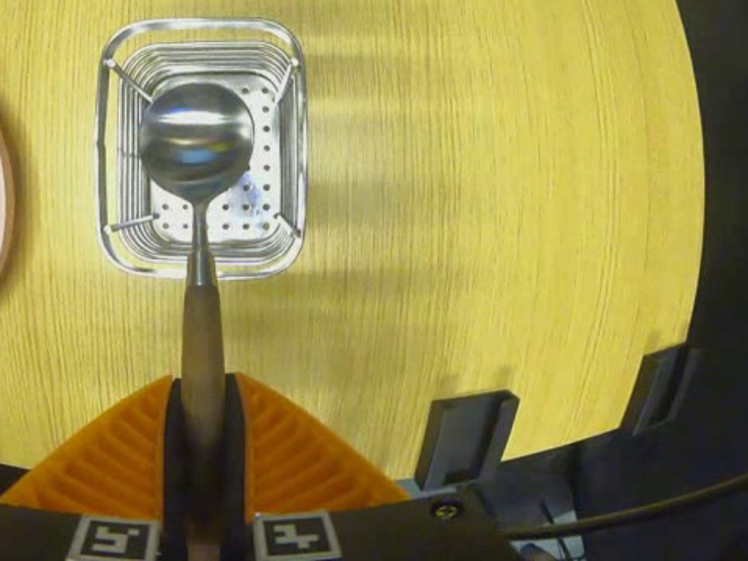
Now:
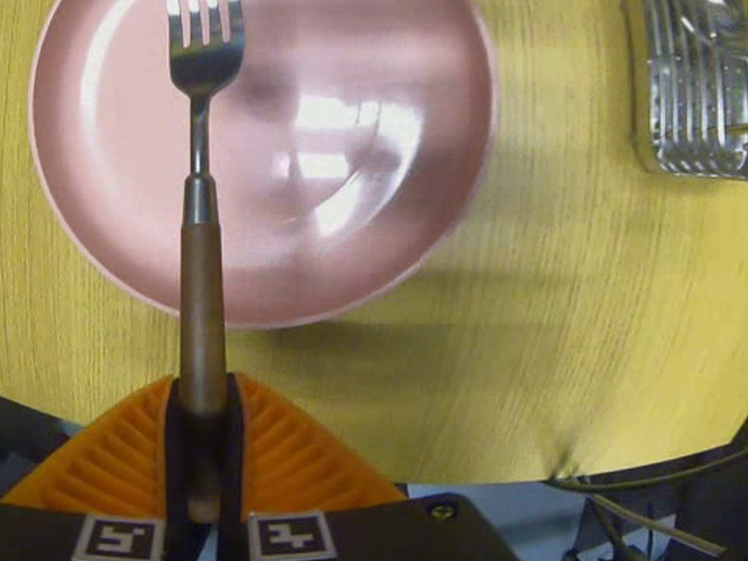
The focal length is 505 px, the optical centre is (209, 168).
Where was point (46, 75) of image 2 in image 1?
out of view
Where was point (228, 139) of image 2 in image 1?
out of view
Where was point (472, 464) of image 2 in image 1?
hidden
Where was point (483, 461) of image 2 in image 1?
hidden
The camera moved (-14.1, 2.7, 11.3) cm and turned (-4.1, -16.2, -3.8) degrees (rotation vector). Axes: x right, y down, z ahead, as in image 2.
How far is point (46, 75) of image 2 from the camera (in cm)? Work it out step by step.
In image 1: out of view, so can't triangulate
Estimated depth ≈ 22.6 cm
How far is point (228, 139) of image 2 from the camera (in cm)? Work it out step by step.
In image 1: out of view, so can't triangulate
Estimated depth ≈ 22.1 cm
